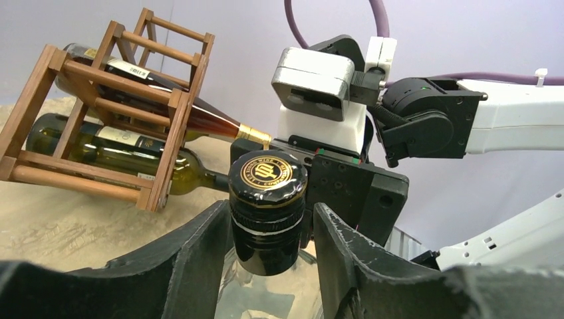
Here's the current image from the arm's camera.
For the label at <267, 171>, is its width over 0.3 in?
yep
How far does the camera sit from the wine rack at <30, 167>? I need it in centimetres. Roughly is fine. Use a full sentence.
The wine rack at <30, 167> is at a depth of 24 cm.
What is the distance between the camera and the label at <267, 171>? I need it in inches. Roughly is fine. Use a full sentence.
The camera is separated from the label at <267, 171> by 4 in.
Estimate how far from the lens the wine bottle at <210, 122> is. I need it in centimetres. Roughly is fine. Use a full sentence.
The wine bottle at <210, 122> sits 47 cm from the camera.
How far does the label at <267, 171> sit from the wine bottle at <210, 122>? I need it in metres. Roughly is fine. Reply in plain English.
Straight-line distance, the wine bottle at <210, 122> to the label at <267, 171>: 0.39 m.
